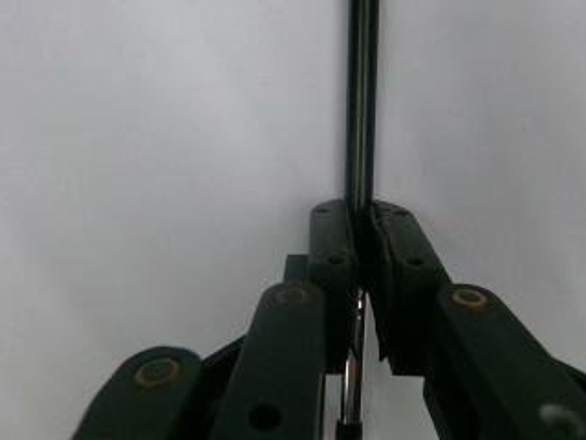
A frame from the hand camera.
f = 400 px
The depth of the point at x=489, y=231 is 4.1 in.
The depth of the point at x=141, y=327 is 4.7 in.
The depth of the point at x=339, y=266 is 2.8 in.
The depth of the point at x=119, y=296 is 4.6 in.
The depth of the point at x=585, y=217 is 4.0 in.
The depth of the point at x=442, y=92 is 3.9 in.
